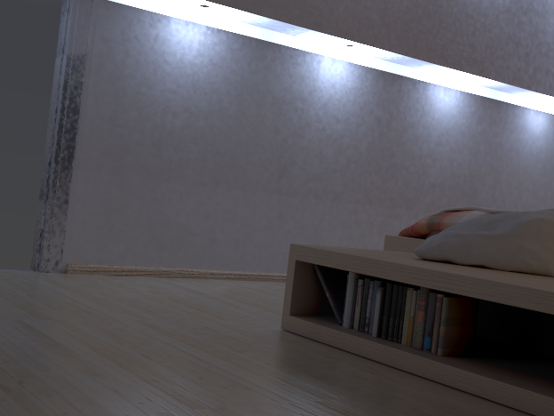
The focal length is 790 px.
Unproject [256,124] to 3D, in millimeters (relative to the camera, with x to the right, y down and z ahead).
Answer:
(-113, -456, 4271)

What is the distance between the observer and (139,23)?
3855mm

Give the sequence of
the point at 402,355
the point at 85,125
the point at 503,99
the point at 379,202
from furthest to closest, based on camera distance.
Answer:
1. the point at 503,99
2. the point at 379,202
3. the point at 85,125
4. the point at 402,355

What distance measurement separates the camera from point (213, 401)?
1.73 metres

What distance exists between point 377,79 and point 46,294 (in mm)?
2527

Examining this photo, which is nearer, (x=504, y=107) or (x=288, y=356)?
(x=288, y=356)

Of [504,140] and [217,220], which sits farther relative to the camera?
[504,140]

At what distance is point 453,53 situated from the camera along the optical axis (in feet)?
15.7

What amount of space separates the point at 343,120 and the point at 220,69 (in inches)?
34.1

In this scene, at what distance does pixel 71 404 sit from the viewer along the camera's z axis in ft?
5.23

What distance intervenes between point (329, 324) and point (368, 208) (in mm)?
2165

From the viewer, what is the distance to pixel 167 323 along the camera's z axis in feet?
8.77

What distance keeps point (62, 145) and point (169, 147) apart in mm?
549

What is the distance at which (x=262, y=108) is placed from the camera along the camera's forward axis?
14.1 ft

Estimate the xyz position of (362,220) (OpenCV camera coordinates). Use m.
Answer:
(0.52, 0.08, 4.75)

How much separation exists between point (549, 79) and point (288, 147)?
208 cm

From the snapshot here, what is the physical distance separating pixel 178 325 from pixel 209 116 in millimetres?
1705

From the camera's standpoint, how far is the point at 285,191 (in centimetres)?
441

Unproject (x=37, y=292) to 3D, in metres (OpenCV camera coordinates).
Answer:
(-0.92, 0.32, 3.06)

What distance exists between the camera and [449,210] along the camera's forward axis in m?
3.30

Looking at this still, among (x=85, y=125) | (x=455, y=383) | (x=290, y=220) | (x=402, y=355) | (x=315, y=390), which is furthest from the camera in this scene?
(x=290, y=220)

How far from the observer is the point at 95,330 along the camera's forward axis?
241 cm
